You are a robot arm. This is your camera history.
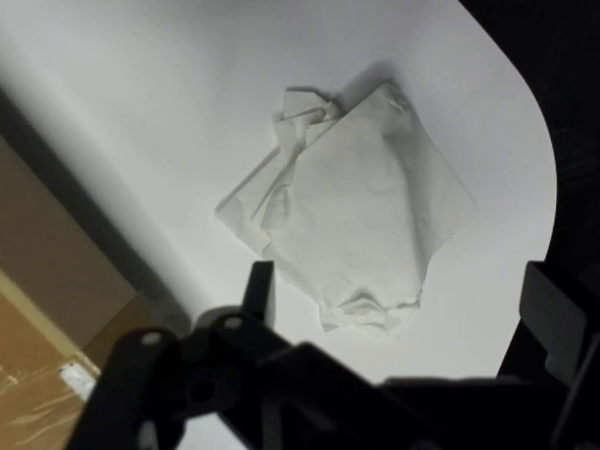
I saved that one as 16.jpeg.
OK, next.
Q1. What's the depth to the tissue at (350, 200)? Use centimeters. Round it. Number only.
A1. 28

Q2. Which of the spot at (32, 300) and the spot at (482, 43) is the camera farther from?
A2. spot at (482, 43)

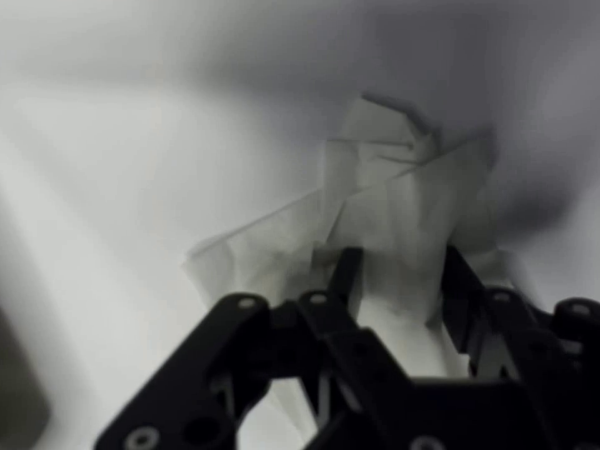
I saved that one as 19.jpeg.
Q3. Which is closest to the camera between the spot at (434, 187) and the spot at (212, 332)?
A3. spot at (212, 332)

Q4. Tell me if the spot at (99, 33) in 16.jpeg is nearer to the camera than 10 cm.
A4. No.

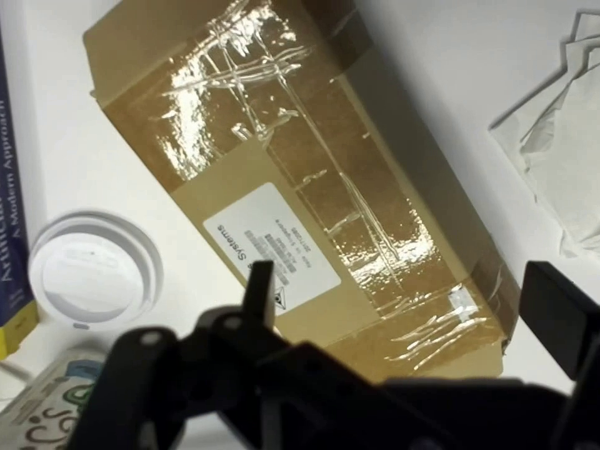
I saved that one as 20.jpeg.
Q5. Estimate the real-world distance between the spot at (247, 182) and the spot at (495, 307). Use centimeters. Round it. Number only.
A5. 17

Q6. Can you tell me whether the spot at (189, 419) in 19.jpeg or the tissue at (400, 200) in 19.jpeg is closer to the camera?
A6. spot at (189, 419) in 19.jpeg

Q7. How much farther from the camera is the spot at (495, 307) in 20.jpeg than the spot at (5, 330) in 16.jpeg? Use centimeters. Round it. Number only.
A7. 6

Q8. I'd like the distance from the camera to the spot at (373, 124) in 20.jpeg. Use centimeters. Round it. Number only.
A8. 23

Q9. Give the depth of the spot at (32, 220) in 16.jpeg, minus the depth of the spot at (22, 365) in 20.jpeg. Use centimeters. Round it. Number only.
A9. -13

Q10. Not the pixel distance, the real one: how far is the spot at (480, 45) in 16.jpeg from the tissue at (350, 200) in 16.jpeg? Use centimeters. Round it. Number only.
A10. 12

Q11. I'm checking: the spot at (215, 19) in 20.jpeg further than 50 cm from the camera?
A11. No.

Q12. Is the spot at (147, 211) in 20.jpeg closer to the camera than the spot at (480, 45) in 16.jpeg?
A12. No.

